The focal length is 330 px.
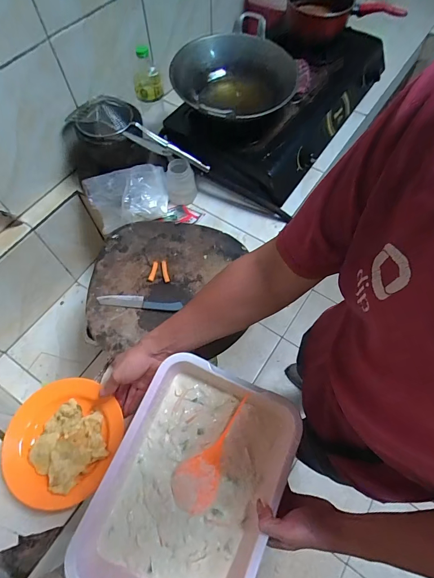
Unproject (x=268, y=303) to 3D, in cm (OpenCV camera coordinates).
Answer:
(7.2, 2.0, 46.6)

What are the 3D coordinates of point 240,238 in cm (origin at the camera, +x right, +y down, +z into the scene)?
(6.0, -12.9, 82.8)

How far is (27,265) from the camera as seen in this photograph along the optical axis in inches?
35.91

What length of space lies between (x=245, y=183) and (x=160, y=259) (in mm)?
299

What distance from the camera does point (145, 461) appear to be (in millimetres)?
510

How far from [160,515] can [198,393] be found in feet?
0.60

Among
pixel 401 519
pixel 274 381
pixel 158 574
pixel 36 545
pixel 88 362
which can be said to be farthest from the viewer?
pixel 274 381

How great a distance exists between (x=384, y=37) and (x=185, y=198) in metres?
0.80

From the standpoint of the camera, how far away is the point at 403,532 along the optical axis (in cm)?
39.4

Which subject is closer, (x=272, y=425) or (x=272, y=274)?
(x=272, y=274)

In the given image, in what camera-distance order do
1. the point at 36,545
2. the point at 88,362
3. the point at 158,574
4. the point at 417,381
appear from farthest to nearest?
the point at 88,362, the point at 36,545, the point at 158,574, the point at 417,381

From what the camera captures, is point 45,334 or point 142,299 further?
point 45,334

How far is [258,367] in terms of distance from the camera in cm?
142.9

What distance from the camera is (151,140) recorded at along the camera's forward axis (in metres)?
0.77

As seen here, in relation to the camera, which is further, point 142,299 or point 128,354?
point 142,299

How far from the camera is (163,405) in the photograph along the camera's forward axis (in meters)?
0.55

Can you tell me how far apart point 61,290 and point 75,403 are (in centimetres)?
50.4

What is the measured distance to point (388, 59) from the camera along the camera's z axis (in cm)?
103.3

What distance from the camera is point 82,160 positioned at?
81.5 cm

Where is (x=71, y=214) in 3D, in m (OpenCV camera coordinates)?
(-0.408, -0.209, 0.920)

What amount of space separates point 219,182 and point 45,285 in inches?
23.86

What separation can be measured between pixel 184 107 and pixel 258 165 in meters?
0.26

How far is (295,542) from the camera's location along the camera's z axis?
0.44 meters
